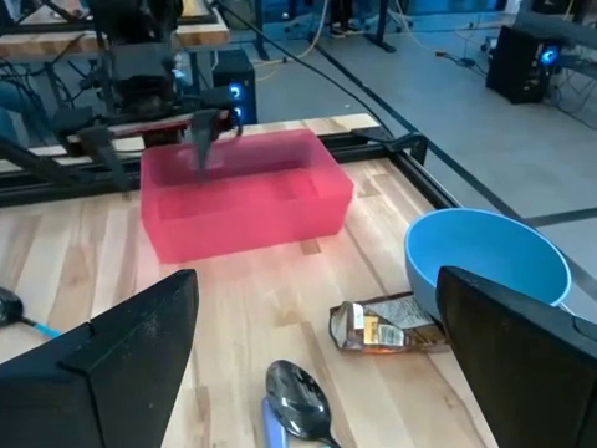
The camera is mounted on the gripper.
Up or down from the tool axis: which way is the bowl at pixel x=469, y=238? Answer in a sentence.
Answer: In the end effector's frame, the vertical direction toward the bowl at pixel x=469, y=238 is down.
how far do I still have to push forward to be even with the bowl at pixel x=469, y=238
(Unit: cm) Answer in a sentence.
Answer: The approach depth from the fingertips to the bowl at pixel x=469, y=238 is about 31.9 cm.
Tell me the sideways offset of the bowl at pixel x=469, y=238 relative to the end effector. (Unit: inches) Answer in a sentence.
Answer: Taken left-right from the claw, the bowl at pixel x=469, y=238 is located 7.5 in to the right.
